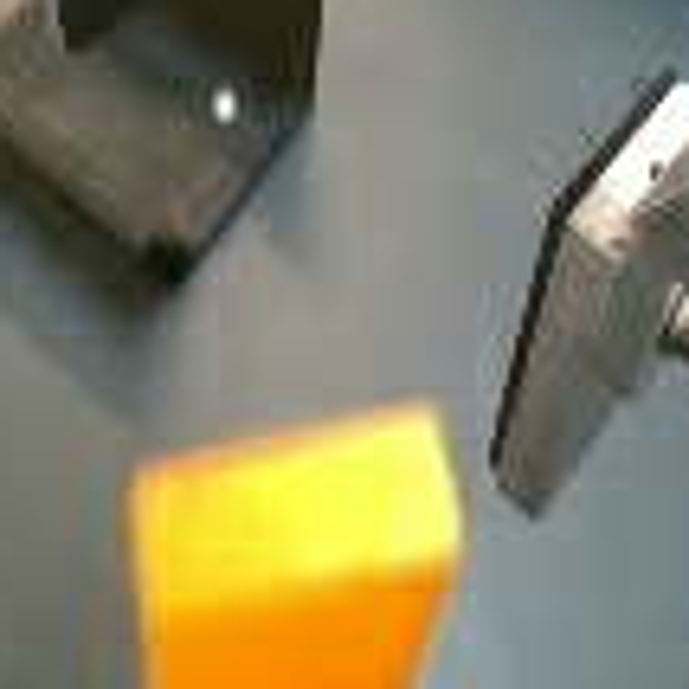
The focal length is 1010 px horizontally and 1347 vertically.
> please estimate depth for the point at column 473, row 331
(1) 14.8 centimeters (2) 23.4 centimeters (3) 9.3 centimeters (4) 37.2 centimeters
4
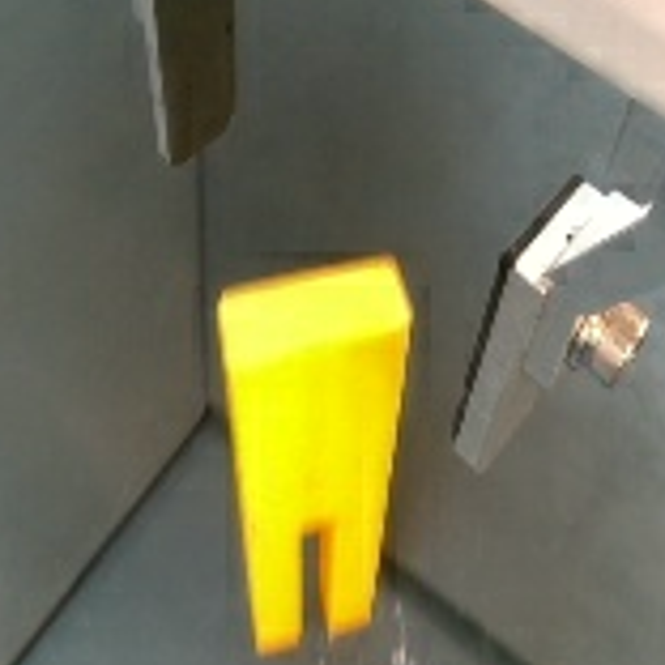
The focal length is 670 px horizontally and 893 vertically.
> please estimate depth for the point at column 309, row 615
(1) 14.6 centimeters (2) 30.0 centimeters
2
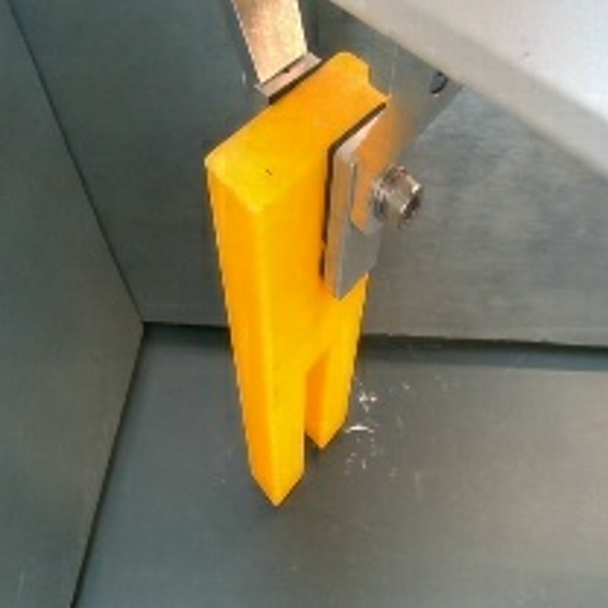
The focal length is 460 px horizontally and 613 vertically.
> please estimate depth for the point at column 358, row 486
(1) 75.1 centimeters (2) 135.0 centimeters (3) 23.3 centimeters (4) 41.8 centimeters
3
